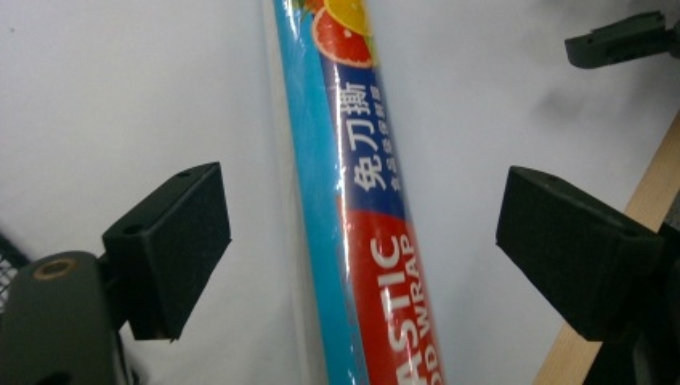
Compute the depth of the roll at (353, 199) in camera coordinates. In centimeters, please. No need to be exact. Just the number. 14
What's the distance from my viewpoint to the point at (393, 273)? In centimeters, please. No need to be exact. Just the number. 13
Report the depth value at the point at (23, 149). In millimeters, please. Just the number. 199
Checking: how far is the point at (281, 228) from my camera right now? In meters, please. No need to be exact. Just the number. 0.19
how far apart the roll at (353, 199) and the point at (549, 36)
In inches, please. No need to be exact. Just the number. 8
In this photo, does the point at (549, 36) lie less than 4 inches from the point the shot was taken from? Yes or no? no
